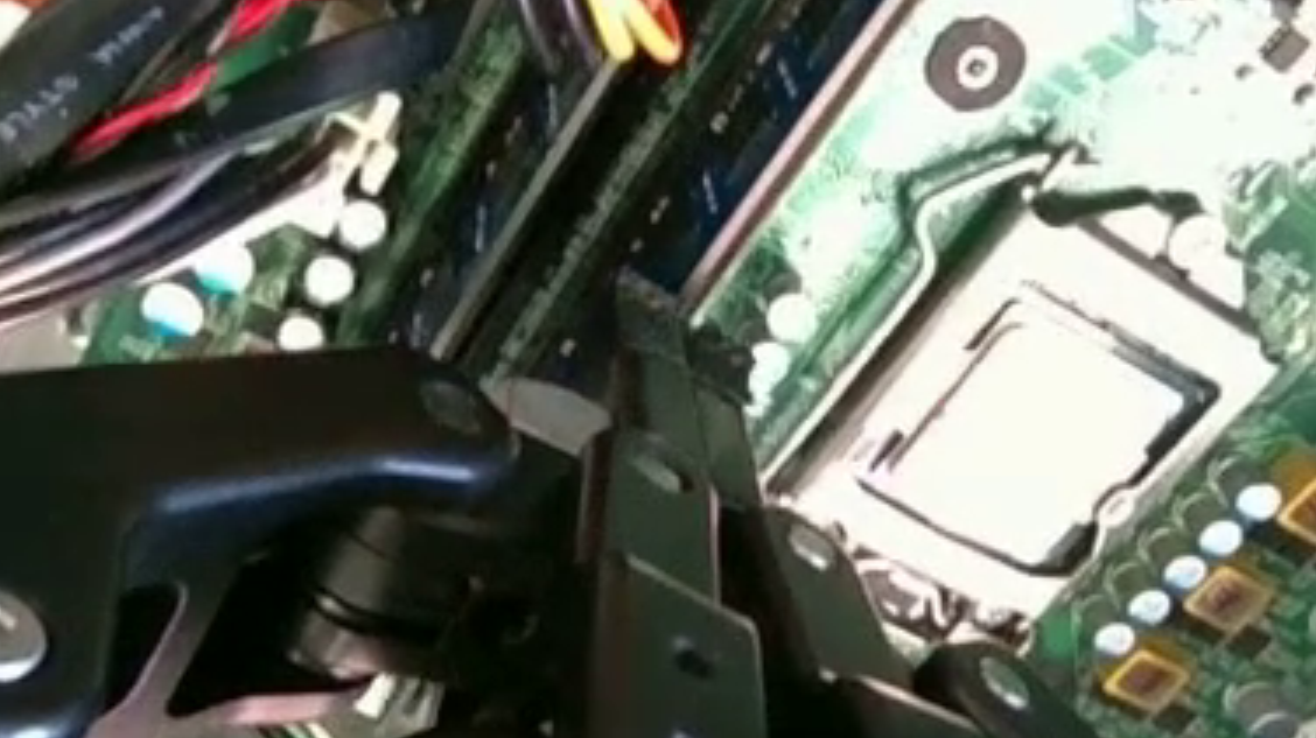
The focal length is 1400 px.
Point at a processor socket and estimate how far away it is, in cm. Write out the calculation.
Position in the image: (1055, 379)
Endpoints: (880, 553), (1165, 269)
Span in the image = √((1165 - 880)² + (553 - 269)²) = 402 px
Actual span ≈ 5.4 cm
Depth = focal length · actual span / span in the image = 1400 · 5.4 / 402 = 18.8 cm
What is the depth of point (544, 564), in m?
0.11
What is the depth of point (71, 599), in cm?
7.6
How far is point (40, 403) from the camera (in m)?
0.09
